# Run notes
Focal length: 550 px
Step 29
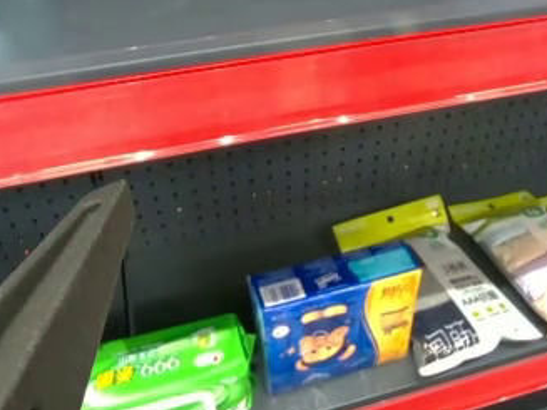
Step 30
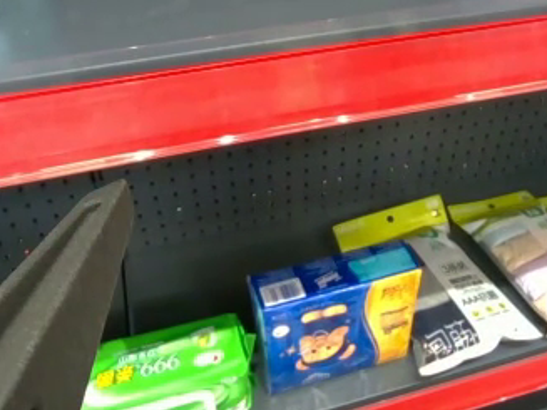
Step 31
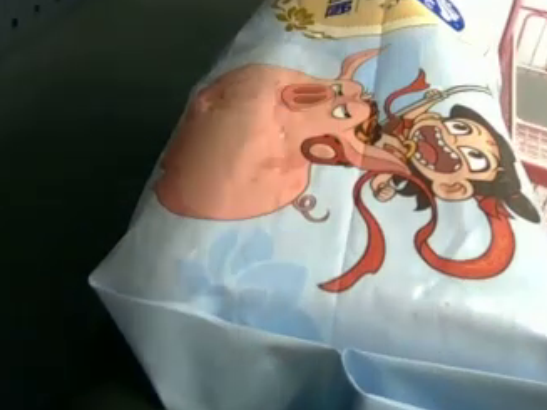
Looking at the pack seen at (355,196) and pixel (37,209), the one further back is pixel (37,209).
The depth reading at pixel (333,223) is 8.5 centimetres.
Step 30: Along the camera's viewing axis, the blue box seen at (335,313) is 51.3 centimetres out.
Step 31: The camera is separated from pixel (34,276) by 23.0 centimetres.
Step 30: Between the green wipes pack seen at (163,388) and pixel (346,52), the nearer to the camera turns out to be pixel (346,52).
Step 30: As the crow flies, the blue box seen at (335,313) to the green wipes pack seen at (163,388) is 16.8 centimetres.
